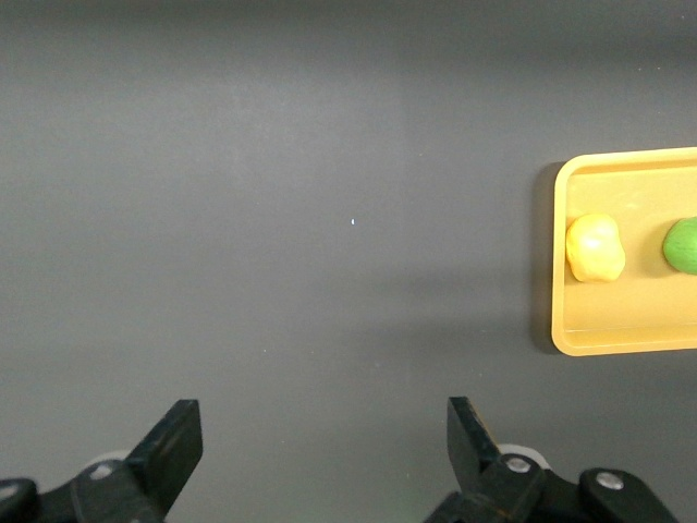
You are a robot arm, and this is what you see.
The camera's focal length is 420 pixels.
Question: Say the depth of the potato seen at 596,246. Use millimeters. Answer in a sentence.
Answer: The camera sees the potato seen at 596,246 at a depth of 510 millimeters.

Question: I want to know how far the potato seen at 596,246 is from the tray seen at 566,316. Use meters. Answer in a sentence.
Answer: The estimated distance from the tray seen at 566,316 to the potato seen at 596,246 is 0.116 meters.

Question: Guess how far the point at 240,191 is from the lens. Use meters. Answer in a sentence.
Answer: The camera sees the point at 240,191 at a depth of 0.553 meters.

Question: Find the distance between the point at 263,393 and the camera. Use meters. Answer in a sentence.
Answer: The point at 263,393 has a depth from the camera of 0.609 meters.

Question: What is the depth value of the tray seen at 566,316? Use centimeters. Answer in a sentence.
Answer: From the viewpoint of this photo, the tray seen at 566,316 is 57.9 centimeters away.

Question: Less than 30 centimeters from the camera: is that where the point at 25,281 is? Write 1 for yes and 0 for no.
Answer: 0

